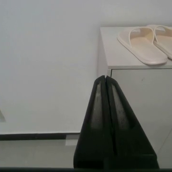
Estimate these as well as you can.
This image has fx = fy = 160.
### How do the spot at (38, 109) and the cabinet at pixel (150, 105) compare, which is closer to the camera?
cabinet at pixel (150, 105)

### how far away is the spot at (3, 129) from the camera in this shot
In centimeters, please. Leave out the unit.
83.5

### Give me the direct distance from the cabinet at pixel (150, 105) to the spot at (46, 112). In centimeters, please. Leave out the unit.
51.3

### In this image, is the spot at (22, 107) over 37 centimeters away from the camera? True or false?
true

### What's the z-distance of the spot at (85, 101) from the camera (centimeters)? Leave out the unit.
71.1

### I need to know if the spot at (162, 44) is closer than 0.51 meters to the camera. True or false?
true

